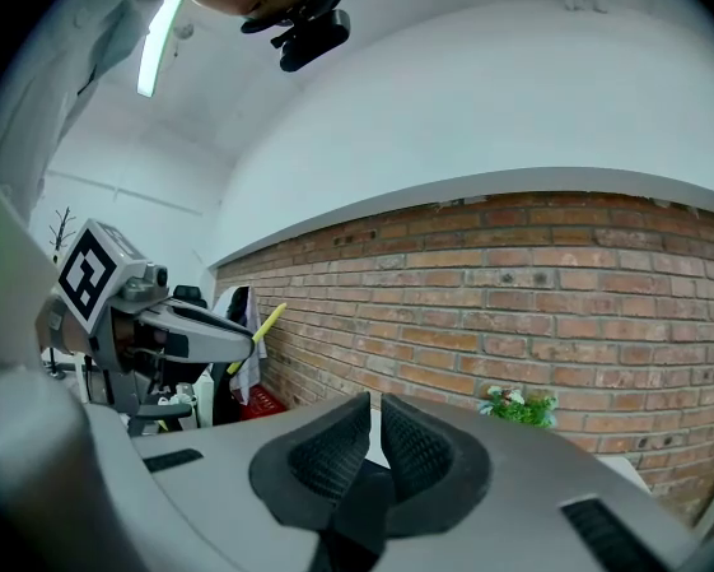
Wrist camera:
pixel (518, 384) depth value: 0.364 m
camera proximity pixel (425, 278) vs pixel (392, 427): pixel (392, 427)
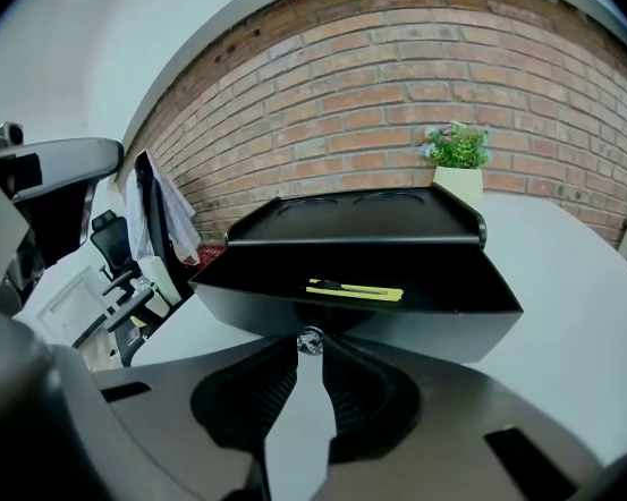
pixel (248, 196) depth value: 0.713 m
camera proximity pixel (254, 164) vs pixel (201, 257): pixel (254, 164)
